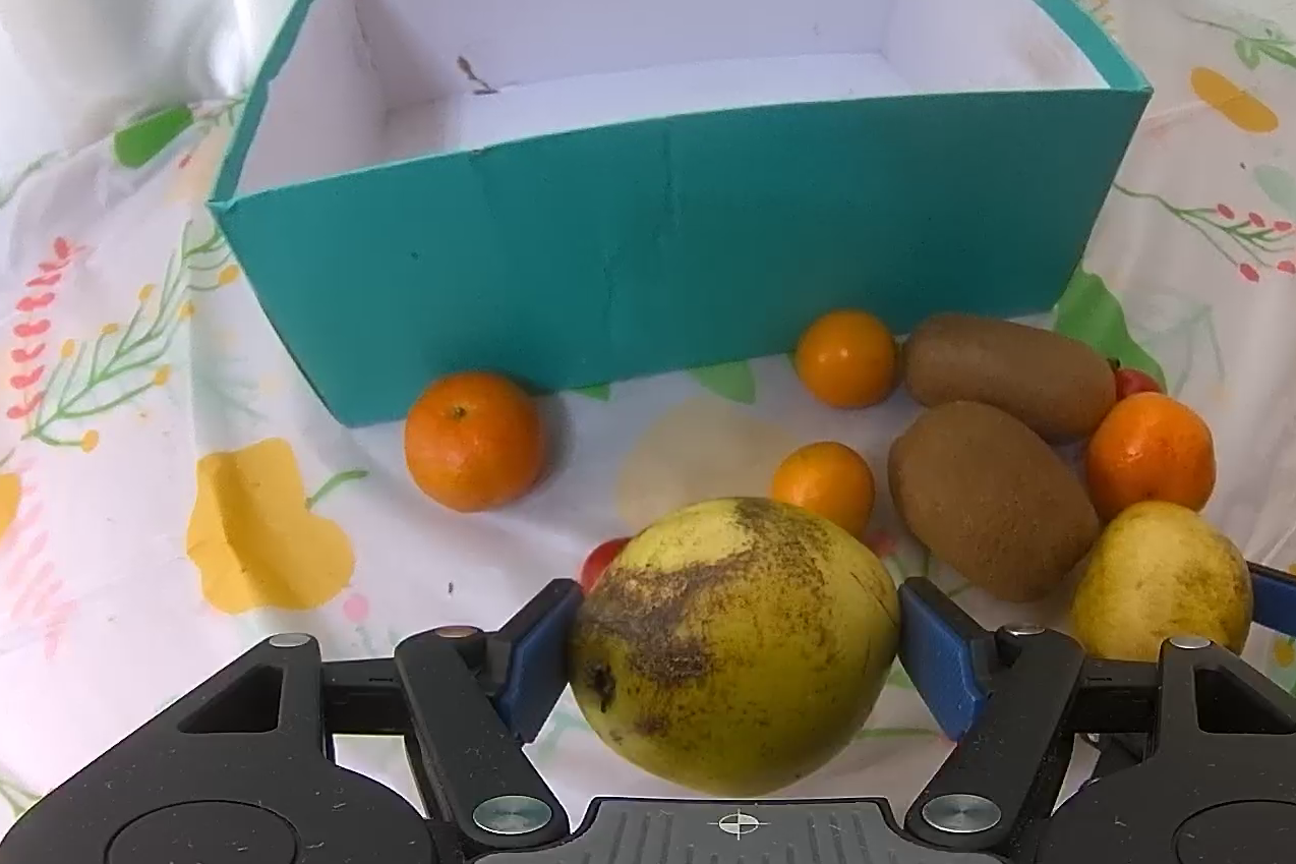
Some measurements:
Question: Which side of the speckled yellow-green fruit at (735, 644) needs a block so the speckled yellow fruit at (1160, 575) can't slide sideways into it, left or right, from the camera's view? Answer in JSON.
Answer: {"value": "right"}

Question: When grasped by the same hand, would the speckled yellow-green fruit at (735, 644) stick out further from the fingers than the teal box at (594, 134)? Answer in JSON.
Answer: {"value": "no"}

Question: If depth keying removed only the more distant of the speckled yellow fruit at (1160, 575) and the speckled yellow-green fruit at (735, 644), would the speckled yellow-green fruit at (735, 644) stay in the picture? Answer in JSON.
Answer: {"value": "yes"}

Question: Assuming the lens faces south, is the speckled yellow fruit at (1160, 575) east or west of the speckled yellow-green fruit at (735, 644)? Answer in JSON.
Answer: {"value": "west"}

Question: The left gripper takes the teal box at (594, 134) and the right gripper takes the speckled yellow-green fruit at (735, 644), both held across their width. Which gripper is closed further, left arm or right arm? Answer in JSON.
Answer: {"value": "right arm"}

